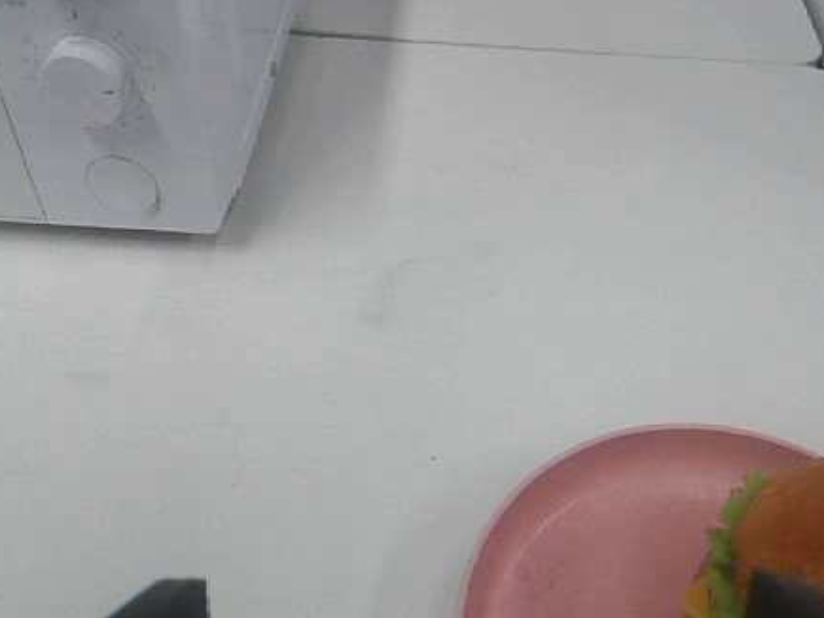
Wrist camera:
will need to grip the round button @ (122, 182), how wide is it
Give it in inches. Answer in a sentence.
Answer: My estimate is 1.4 inches.
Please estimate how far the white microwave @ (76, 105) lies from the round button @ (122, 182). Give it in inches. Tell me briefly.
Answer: About 2.3 inches apart.
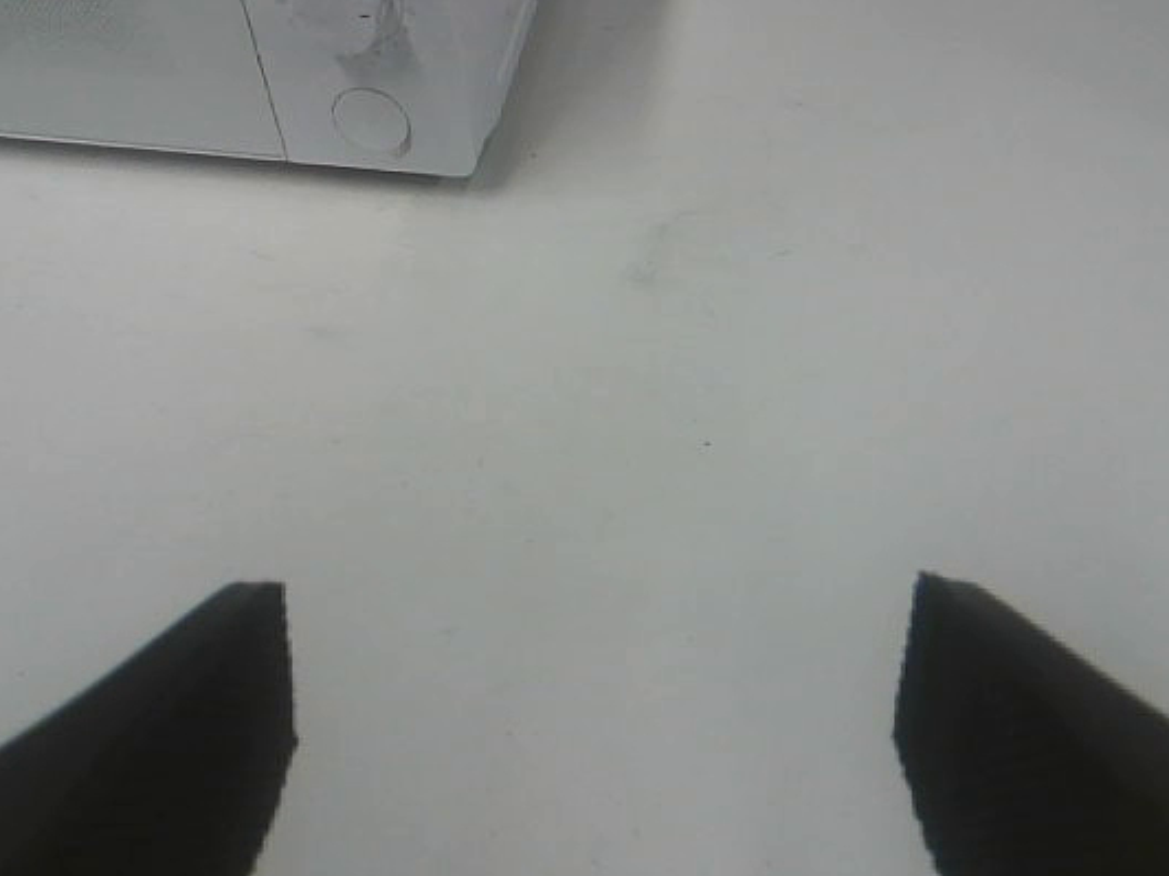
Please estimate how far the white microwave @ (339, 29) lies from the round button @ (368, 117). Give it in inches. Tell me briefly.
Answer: About 2.3 inches apart.
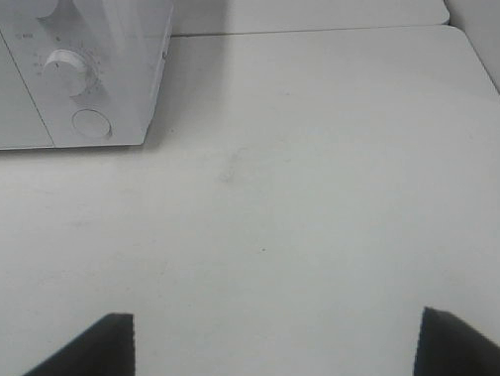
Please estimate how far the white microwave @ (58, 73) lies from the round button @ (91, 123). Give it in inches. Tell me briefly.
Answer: About 2.7 inches apart.
